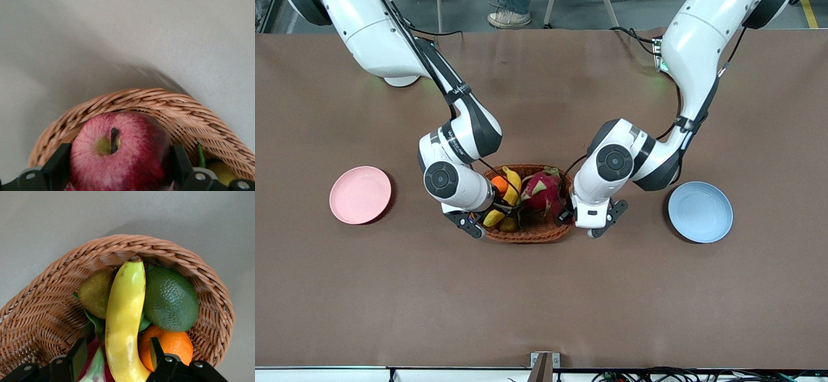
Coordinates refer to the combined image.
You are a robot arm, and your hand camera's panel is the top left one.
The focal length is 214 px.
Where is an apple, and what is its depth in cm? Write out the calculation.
Pixel: (123, 146)
Opposite edges: (70, 160), (169, 160)
Span in pixels = 169 - 70 = 99 px
Real span ~ 6.5 cm
Depth = focal length * real span / span in pixels = 214 * 6.5 / 99 = 14.1 cm
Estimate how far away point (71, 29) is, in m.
0.243
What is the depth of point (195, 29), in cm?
25.8
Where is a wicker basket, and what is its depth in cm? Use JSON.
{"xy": [188, 116], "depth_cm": 22.5}
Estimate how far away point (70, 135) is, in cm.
22.1
